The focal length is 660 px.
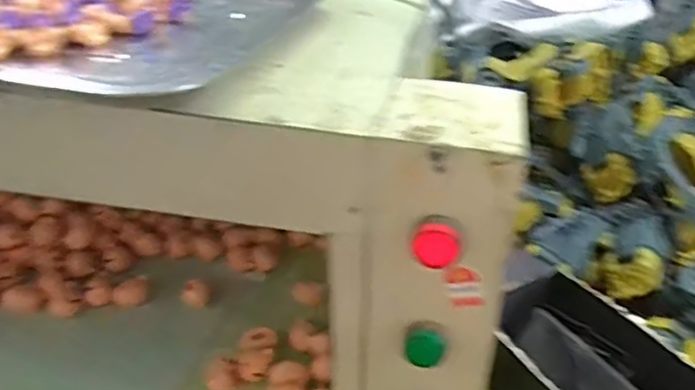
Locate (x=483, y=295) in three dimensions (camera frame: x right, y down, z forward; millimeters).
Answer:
(84, 61, 396)

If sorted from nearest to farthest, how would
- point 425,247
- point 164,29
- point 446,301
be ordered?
point 425,247, point 446,301, point 164,29

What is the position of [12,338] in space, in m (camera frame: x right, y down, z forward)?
(-0.289, 0.126, 0.628)

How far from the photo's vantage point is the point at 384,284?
410 millimetres

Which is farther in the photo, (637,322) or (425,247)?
(637,322)

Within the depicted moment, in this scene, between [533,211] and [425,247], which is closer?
[425,247]

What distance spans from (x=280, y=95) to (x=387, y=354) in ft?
0.595

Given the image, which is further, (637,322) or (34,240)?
(34,240)

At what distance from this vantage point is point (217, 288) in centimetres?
65.7

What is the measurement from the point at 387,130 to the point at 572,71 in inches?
16.09

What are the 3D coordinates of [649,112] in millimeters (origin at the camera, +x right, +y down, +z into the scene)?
(335, -91, 697)

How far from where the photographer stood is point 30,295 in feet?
2.187

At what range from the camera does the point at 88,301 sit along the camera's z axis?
0.648 meters

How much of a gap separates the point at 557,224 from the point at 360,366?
10.26 inches

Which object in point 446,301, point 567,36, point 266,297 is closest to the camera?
point 446,301

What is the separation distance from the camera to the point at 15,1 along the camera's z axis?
18.62 inches

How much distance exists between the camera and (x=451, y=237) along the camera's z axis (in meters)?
0.368

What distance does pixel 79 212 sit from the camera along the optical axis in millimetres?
723

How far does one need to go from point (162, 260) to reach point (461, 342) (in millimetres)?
391

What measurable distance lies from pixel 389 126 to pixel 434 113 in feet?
0.104

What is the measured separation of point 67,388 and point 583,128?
52.9 centimetres

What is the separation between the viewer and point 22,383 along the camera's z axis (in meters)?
0.581

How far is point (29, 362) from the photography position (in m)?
0.601
